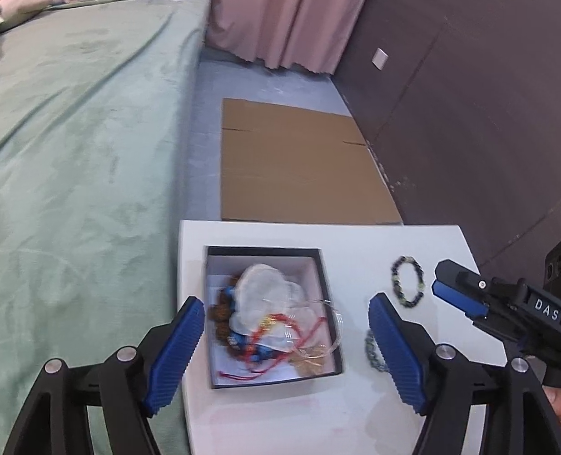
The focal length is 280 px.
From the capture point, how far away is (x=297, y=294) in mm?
262

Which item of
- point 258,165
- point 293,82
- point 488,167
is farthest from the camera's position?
point 293,82

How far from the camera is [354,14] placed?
1167 mm

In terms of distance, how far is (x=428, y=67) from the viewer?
0.84 meters

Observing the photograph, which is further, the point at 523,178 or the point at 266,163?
the point at 266,163

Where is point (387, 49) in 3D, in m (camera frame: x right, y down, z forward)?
(0.500, -0.839, 1.048)

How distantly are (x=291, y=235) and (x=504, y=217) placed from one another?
67.7 cm

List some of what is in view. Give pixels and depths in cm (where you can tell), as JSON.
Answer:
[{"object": "dark beaded bracelet", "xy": [409, 281]}, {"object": "white table", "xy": [287, 435], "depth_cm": 20.6}, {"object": "black open jewelry box", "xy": [269, 317], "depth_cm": 23.5}, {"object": "green cover", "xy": [61, 185], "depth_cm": 27.9}, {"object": "flat cardboard sheet", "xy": [297, 163], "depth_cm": 107.7}, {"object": "dark wall panel", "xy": [491, 95], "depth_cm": 59.7}]

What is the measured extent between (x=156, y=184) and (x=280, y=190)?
2.203 feet

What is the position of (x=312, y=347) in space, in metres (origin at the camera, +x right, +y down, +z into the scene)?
(0.029, 0.110, 0.239)

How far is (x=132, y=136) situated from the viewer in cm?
35.9

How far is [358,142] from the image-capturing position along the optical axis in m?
1.27

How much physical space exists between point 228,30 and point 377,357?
5.202 feet

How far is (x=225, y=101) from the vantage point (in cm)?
120.4

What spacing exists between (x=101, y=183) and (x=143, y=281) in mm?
149

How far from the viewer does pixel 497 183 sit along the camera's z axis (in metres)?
0.62

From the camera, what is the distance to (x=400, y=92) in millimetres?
1011

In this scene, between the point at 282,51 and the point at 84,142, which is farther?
the point at 282,51
